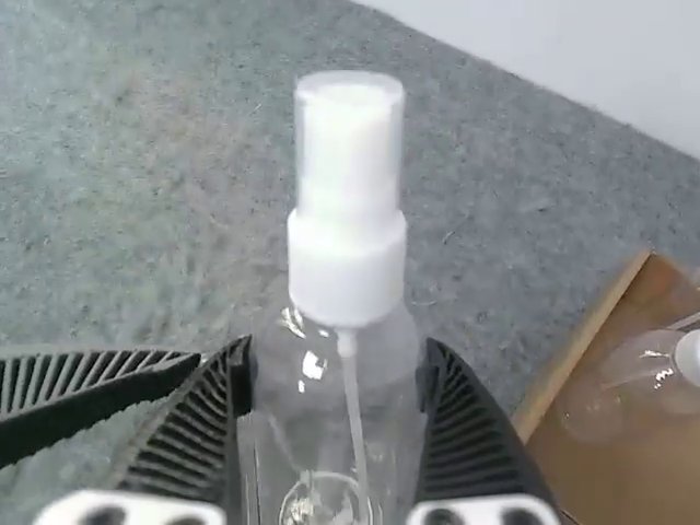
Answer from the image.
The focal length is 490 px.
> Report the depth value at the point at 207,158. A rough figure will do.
0.38 meters
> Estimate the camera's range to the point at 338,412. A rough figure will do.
0.12 meters
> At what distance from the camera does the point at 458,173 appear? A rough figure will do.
0.40 meters
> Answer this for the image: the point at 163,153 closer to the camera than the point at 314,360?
no
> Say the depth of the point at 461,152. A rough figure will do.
0.41 meters
